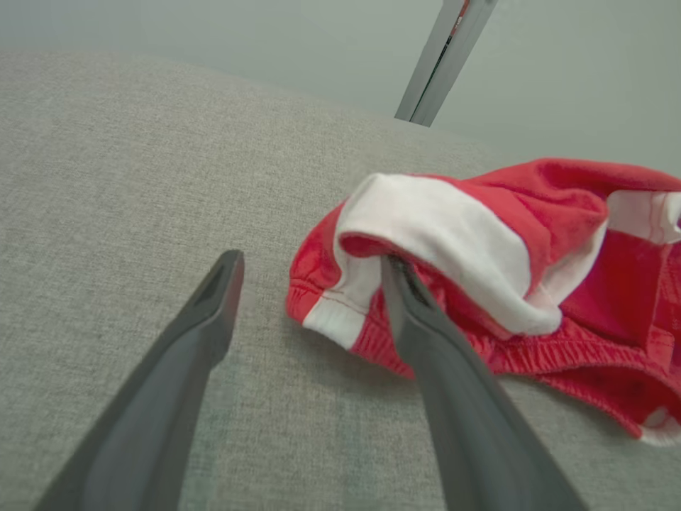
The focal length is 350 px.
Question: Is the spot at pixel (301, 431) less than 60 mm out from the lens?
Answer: No.

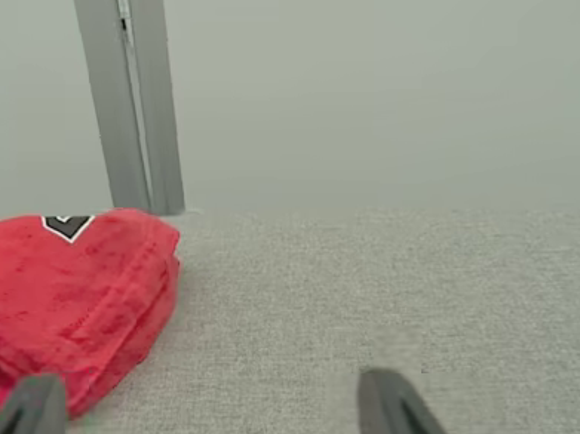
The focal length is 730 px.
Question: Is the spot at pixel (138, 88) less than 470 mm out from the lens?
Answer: No.

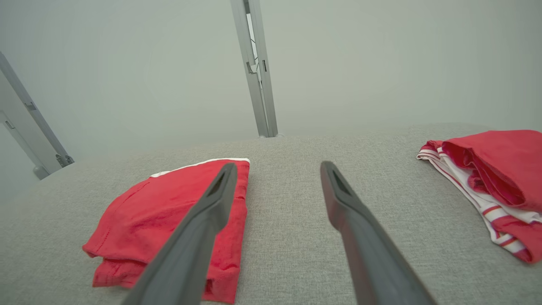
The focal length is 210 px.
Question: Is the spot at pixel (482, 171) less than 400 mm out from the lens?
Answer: Yes.

